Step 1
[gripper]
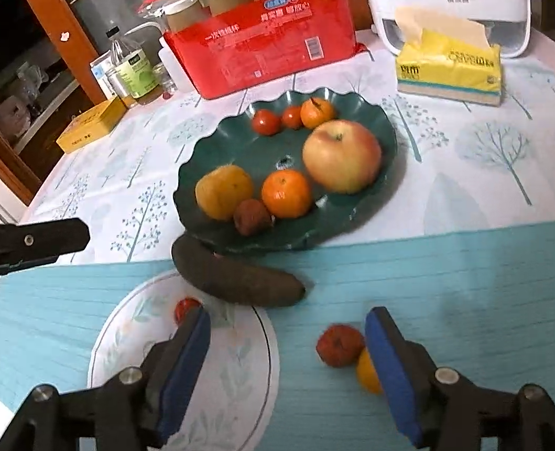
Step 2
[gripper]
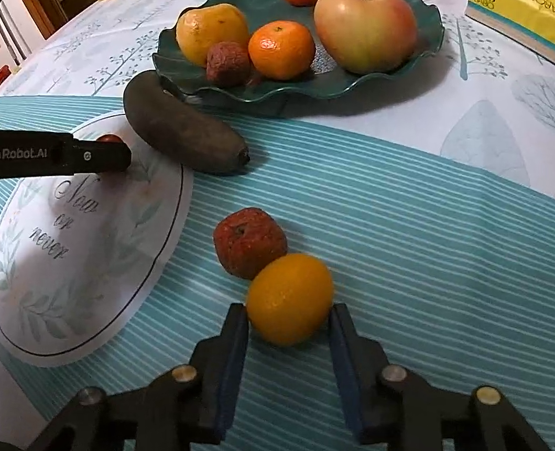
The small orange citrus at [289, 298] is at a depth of 10.8 cm.
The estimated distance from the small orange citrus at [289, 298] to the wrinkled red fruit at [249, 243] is 3.0 cm.
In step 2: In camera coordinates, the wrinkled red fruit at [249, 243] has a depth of 12.7 cm.
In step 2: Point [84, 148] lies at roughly 13.9 cm from the camera.
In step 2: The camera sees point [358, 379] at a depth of 7.6 cm.
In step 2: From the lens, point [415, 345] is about 11.8 cm away.
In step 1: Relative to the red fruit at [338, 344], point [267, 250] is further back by 9.6 cm.
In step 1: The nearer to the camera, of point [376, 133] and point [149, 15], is point [376, 133].
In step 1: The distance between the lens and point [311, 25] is 41.6 cm.
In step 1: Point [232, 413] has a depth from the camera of 20.5 cm.
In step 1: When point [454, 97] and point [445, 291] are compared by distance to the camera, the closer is point [445, 291].
